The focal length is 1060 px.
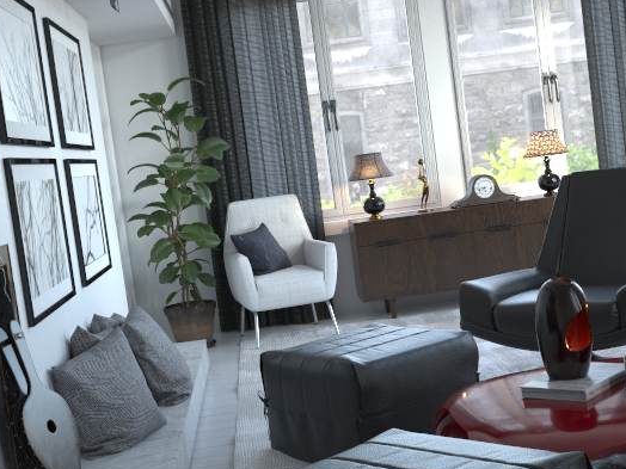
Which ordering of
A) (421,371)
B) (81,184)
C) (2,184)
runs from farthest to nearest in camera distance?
(81,184) → (421,371) → (2,184)

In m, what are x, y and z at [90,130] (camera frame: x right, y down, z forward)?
(-1.05, -0.49, 4.95)

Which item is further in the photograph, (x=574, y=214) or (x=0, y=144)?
(x=574, y=214)

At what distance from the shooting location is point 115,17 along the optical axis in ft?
18.1

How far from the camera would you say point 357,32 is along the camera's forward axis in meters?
6.73

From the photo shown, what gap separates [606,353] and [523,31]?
276cm

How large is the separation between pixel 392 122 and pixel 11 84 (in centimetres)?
373

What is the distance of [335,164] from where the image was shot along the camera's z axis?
6.75 meters

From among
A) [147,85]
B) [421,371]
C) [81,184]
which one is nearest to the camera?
[421,371]

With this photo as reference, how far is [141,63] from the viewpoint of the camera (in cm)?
664

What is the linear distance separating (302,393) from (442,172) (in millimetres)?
3465

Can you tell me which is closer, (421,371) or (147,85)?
(421,371)

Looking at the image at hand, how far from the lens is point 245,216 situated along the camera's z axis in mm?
6427

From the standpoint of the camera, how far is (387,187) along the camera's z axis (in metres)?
6.81

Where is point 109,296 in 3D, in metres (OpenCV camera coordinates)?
(-0.96, 0.29, 4.97)

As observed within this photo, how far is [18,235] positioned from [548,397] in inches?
64.2

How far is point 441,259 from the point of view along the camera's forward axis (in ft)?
20.8

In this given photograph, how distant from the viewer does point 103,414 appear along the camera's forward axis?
11.4 feet

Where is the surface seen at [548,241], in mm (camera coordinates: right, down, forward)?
(1038, 32, 4683)

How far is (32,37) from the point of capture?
3841 mm

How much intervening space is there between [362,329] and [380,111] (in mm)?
3033

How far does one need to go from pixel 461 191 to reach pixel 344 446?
3610mm
